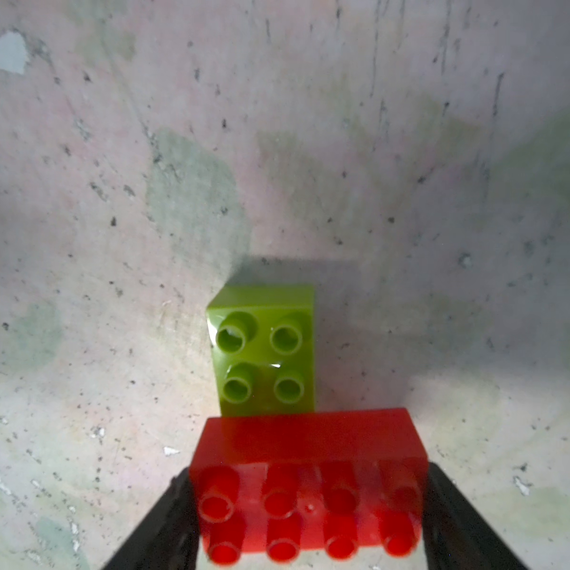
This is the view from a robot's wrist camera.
The green brick at (261, 317) — left of the gripper or not?
a) No b) Yes
Answer: b
quick one: wrist camera frame, up or down for the fingers to point at the green brick at (261, 317)
a) up b) down
Answer: a
Compute the distance along the gripper's forward axis from the finger tips to the green brick at (261, 317). Answer in metres.
Answer: 0.01 m
